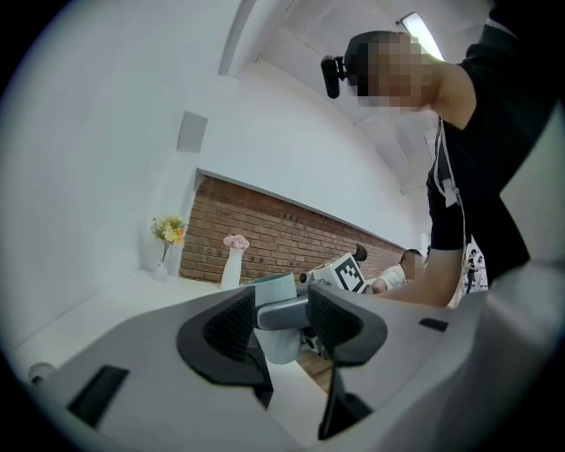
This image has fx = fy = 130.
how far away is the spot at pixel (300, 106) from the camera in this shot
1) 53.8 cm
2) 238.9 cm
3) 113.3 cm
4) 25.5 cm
3) 113.3 cm
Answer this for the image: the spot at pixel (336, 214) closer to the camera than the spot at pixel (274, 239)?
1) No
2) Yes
1) No
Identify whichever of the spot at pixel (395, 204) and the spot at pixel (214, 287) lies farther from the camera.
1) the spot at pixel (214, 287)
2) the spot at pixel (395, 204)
2) the spot at pixel (395, 204)
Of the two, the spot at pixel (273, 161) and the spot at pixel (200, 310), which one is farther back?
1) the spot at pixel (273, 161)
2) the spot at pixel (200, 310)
1) the spot at pixel (273, 161)
